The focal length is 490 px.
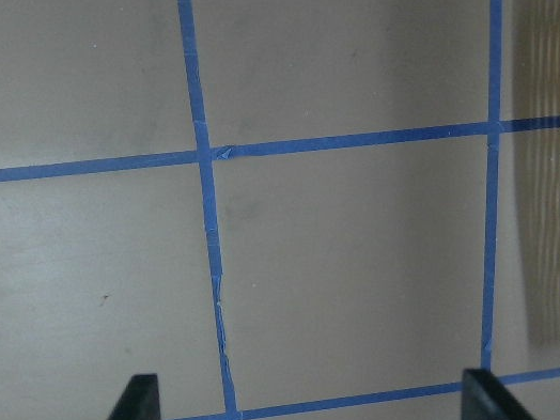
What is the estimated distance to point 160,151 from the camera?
0.38m

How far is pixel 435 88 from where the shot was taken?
15.45 inches

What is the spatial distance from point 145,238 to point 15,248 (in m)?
0.10

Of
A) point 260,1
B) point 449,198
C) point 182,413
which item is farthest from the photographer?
point 182,413

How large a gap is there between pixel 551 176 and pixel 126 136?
35.4 cm

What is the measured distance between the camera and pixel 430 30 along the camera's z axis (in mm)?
380

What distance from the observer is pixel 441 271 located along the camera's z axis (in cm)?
43.5

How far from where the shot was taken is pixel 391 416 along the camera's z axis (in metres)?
0.47

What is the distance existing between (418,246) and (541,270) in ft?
0.39

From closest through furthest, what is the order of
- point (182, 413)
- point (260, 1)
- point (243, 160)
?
point (260, 1) → point (243, 160) → point (182, 413)

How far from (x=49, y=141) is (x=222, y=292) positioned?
0.18 meters

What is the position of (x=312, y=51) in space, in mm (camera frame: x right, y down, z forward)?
(25, -121, 375)

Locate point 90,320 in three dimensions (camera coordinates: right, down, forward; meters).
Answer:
(-0.159, 0.092, 0.414)

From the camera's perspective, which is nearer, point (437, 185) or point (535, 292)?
point (437, 185)

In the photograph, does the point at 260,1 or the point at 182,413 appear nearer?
the point at 260,1

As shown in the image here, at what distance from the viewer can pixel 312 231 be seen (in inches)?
16.28

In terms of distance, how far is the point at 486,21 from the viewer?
1.256 feet

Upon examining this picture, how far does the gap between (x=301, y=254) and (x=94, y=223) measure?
0.17 meters

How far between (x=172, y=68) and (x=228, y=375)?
26.5cm

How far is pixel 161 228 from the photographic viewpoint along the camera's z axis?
0.40 m

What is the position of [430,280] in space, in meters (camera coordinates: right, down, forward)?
(0.132, 0.062, 0.436)

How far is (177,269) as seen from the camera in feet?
1.35

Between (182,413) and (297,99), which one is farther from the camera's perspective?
(182,413)
